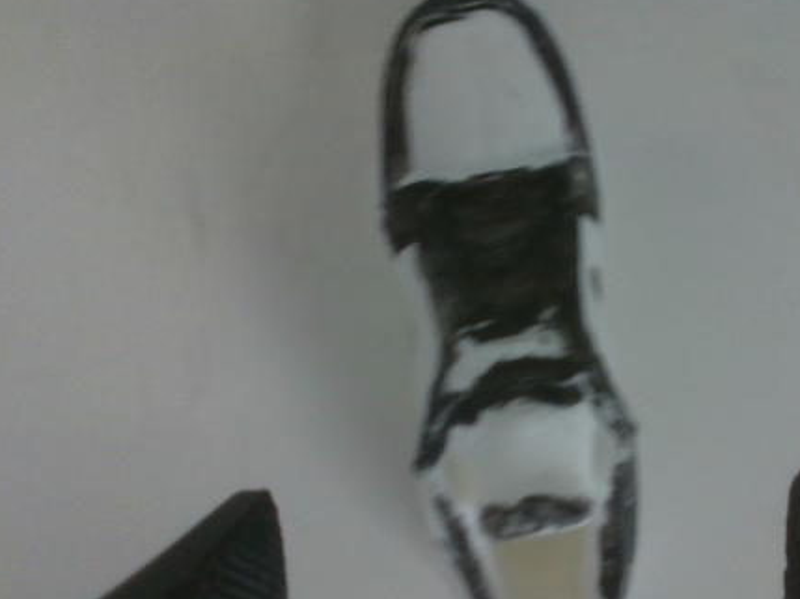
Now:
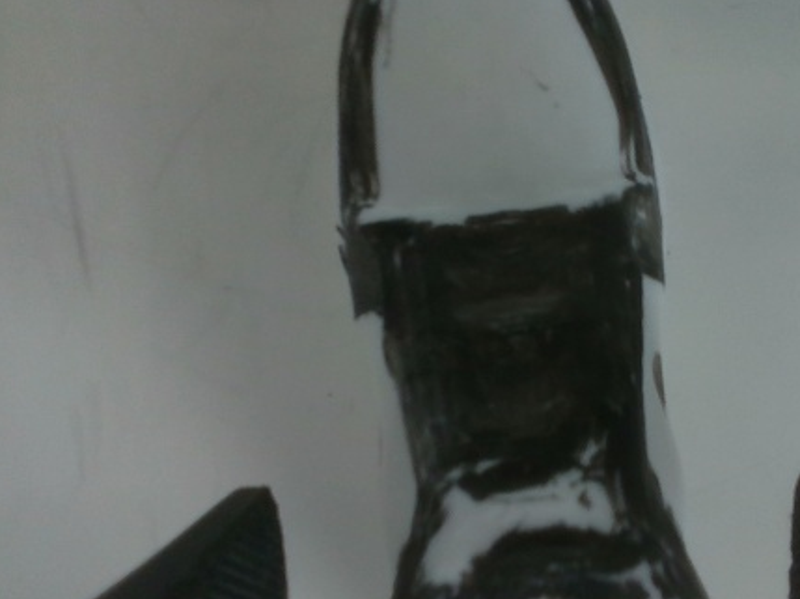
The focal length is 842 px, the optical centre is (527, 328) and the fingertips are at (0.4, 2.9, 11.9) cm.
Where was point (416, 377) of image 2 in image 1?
[439, 275]
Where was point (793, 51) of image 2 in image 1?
[688, 75]
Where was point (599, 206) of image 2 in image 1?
[550, 166]
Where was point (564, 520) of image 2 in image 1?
[531, 352]
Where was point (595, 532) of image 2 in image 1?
[550, 358]
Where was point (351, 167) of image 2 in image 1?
[391, 154]
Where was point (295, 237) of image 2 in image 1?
[348, 218]
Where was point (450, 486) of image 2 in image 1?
[460, 338]
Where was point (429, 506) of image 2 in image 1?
[447, 353]
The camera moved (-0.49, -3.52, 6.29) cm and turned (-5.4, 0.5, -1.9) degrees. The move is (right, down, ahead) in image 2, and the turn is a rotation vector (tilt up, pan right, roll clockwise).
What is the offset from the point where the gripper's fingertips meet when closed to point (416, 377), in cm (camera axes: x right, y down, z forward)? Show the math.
Match in image 1: (439, 275)
Lens distortion: small
With the camera's turn undone = (439, 275) rotated by (5.4, -0.5, 1.9) degrees = (434, 191)
Shift in y = 191 - 377 = -186 px
Pixels from centre = 191 - 328 = -137 px
Depth = (focal length * move down - pixels from centre * move ahead) / shift = (842 * (-3.52) - (-137) * 6.29) / (-186) = (-2963.84 - (-861.73)) / (-186) = -2102.11 / (-186) = 11.3 cm
Right of the camera = (x - centre x) * depth / focal length = (416 - 527) * 11.3 / 842 = -1.5 cm
Down from the camera = (y - centre y) * depth / focal length = (377 - 328) * 11.3 / 842 = 0.7 cm
From the fingertips = (right, down, depth) - fingertips = (-1.5, 0.7, 11.3) - (0.4, 2.9, 11.9) = (-1.9, -2.2, -0.6) cm
Between the fingers? no
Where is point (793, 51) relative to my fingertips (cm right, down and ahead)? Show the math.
Match in image 1: (688, 75)
Lens distortion: small
With the camera's turn undone = (688, 75) rotated by (5.4, -0.5, 1.9) degrees = (696, -8)
Shift in x = 696 - 793 = -97 px
Pixels from centre = 696 - 527 = 169 px
Depth = (focal length * move right - pixels from centre * move ahead) / shift = (842 * (-0.49) - 169 * 6.29) / (-97) = (-412.58 - 1063.01) / (-97) = -1475.59 / (-97) = 15.2 cm
Right of the camera = (x - centre x) * depth / focal length = (793 - 527) * 15.2 / 842 = 4.8 cm
Down from the camera = (y - centre y) * depth / focal length = (51 - 328) * 15.2 / 842 = -5.0 cm
From the fingertips = (right, down, depth) - fingertips = (4.8, -5.0, 15.2) - (0.4, 2.9, 11.9) = (4.4, -7.9, 3.3) cm
Between the fingers? no
